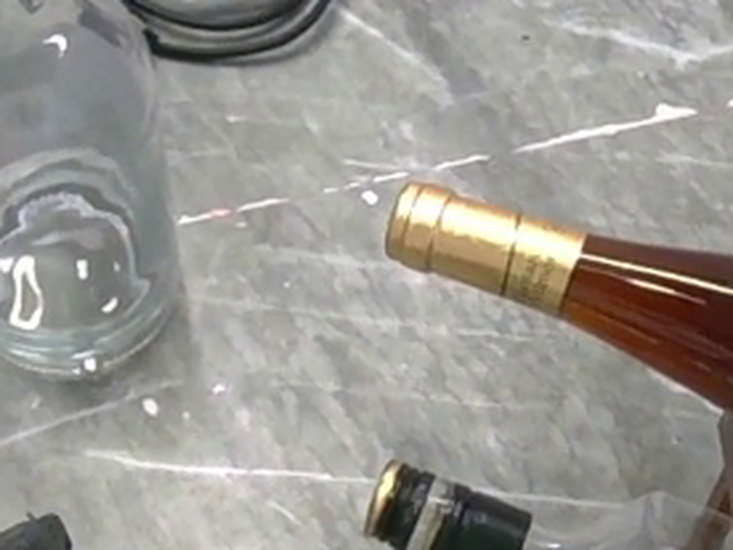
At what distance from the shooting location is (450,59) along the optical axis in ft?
1.95

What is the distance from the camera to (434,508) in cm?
37.8

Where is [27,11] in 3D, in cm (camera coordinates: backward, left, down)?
(-35.7, 9.9, -7.6)

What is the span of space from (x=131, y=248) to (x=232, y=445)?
95 millimetres

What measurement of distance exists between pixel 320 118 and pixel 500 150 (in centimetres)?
8.8

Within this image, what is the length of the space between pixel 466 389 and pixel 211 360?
4.34 inches

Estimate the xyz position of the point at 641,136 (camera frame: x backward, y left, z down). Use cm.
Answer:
(-57.8, -13.8, -6.8)

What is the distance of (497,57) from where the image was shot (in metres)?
0.60

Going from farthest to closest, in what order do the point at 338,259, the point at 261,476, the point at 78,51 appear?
the point at 338,259 → the point at 261,476 → the point at 78,51

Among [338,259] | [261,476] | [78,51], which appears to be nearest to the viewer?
[78,51]

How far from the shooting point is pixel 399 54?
591 millimetres

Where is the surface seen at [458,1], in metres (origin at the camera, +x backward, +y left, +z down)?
(-0.613, -0.048, -0.139)

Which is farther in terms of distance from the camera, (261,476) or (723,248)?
(723,248)

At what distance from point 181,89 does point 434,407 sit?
7.88 inches

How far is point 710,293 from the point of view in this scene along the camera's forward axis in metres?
0.36

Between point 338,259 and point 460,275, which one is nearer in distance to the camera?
point 460,275

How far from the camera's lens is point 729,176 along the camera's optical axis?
57.0cm

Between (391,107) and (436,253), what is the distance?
0.687 ft

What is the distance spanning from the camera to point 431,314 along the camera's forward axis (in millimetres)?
517

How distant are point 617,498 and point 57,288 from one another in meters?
0.24

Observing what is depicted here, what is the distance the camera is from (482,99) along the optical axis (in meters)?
0.58

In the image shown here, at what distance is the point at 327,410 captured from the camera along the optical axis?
490 millimetres
